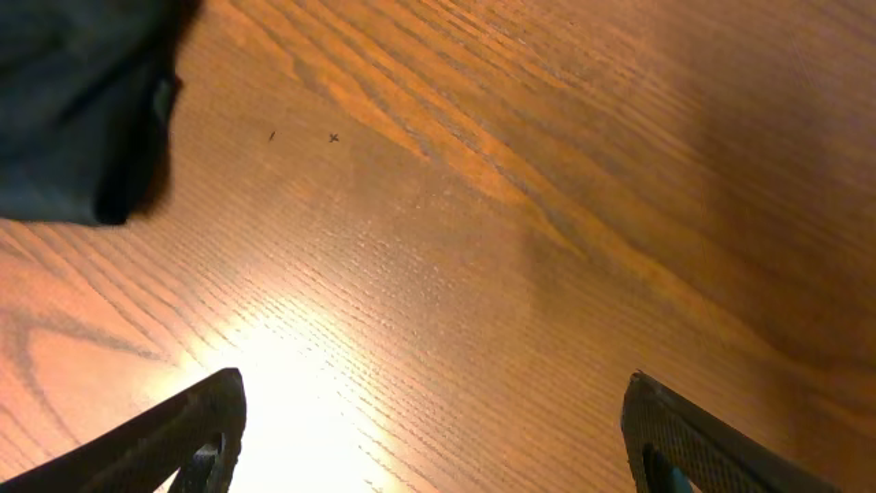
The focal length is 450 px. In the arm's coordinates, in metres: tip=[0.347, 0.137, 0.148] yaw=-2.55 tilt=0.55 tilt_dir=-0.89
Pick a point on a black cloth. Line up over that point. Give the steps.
Black cloth: pixel (86, 48)
Where the gripper would land: (450, 338)
Error right in the picture ≈ -0.223 m
Error up in the picture ≈ 0.175 m
Picture right, in the arm's axes = (cos(yaw), sin(yaw)) = (cos(-2.55), sin(-2.55)) = (-0.830, -0.558)
Picture up, in the arm's axes = (-sin(yaw), cos(yaw)) = (0.558, -0.830)
Move = error right · picture right + error up · picture up = -0.223 · (-0.830, -0.558) + 0.175 · (0.558, -0.830) = (0.283, -0.021) m
New position = tip + move = (0.347, 0.137) + (0.283, -0.021) = (0.630, 0.116) m
Length of the move = √(0.283² + (-0.021)²) = 0.284 m
Lined up before the move (within 0.02 m)? 0.284 ≥ 0.02, so no
